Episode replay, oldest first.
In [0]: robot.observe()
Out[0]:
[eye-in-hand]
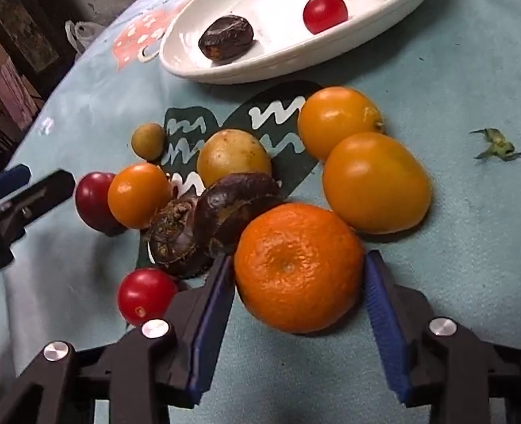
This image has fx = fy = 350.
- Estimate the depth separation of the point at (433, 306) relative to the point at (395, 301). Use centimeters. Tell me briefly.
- 2.3 cm, approximately.
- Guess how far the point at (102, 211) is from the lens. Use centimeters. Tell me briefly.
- Estimated at 20.9 cm.
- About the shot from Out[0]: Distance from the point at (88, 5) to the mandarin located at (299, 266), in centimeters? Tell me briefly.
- Estimated: 181.7 cm.
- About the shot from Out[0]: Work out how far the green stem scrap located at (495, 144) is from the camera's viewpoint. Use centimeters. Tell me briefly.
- It's 12.3 cm away.
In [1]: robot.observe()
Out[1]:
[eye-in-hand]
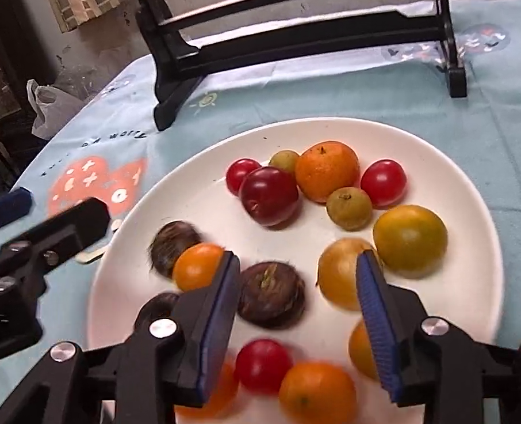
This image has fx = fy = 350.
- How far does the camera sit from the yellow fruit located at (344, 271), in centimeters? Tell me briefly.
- Maybe 16.5 cm.
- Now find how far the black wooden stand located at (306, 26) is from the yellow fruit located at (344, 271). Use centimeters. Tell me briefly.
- 30.1 cm
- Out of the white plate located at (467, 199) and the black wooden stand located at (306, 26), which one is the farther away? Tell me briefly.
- Looks like the black wooden stand.
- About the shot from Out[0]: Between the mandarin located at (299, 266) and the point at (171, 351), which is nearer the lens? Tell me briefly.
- Should be the point at (171, 351).
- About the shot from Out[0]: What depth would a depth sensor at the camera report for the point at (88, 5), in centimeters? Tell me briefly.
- Looks like 136.0 cm.
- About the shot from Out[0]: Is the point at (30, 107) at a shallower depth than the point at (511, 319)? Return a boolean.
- False
